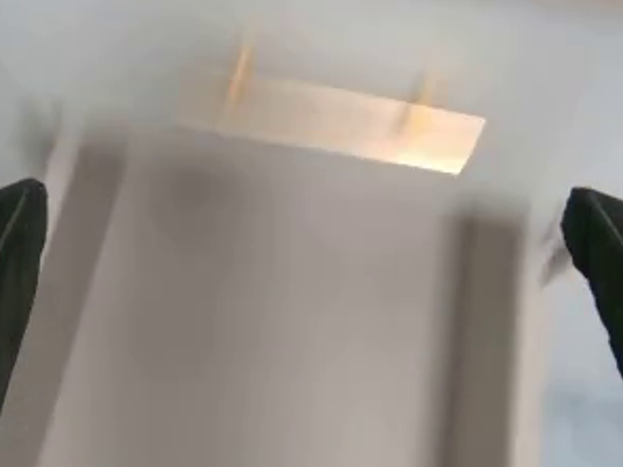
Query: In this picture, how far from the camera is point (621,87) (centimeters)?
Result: 26.4 cm
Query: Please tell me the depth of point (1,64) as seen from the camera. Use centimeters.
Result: 29.1 cm
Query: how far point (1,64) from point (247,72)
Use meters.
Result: 0.111 m
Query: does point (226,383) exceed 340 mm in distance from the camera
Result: yes
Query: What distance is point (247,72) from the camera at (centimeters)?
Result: 27.6 cm
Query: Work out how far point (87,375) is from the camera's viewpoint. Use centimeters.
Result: 54.0 cm
